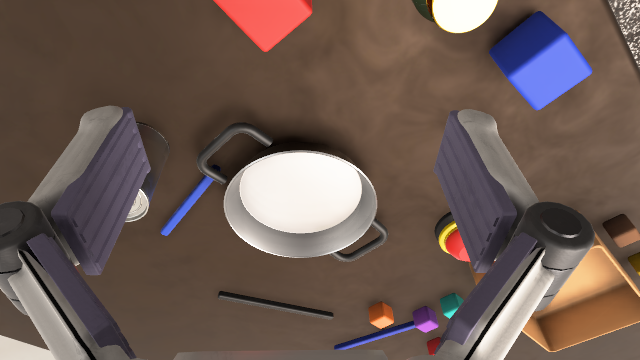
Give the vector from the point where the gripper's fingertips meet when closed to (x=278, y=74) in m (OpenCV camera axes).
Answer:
(-0.029, -0.082, 0.241)

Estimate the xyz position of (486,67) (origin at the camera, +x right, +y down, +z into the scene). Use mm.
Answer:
(151, -102, 378)

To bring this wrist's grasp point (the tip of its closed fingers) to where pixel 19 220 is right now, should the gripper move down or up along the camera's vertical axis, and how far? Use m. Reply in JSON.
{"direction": "down", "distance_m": 0.022}

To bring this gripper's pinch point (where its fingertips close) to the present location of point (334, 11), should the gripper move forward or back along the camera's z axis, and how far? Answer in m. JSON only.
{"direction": "forward", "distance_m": 0.205}

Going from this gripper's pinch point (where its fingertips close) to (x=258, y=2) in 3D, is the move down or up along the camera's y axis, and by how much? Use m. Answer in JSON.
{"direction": "up", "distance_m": 0.112}

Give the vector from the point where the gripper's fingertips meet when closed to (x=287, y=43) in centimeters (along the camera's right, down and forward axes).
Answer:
(-1.9, -10.3, 22.2)

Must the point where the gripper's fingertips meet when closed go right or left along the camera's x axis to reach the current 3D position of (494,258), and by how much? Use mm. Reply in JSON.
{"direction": "right", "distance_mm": 54}

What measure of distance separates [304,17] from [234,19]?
5.1 centimetres

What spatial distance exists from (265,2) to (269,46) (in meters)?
0.033

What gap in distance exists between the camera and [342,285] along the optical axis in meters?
0.603

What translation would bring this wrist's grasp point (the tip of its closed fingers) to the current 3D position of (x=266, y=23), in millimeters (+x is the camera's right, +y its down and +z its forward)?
(-31, -101, 170)

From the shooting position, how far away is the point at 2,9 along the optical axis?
1.087 feet

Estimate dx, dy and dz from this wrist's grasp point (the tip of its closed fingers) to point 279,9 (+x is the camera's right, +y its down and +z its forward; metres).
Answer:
(-0.020, -0.109, 0.164)

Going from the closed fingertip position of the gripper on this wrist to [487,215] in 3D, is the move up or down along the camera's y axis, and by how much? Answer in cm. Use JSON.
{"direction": "down", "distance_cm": 2.2}

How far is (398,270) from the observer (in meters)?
0.582

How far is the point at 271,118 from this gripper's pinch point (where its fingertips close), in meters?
0.279

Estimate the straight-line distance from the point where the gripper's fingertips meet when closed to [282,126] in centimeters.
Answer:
28.3

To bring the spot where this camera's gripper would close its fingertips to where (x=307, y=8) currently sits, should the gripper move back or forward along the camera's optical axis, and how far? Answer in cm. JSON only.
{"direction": "forward", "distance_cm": 16.5}

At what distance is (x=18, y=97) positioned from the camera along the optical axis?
0.384 metres

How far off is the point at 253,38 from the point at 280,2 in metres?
0.034
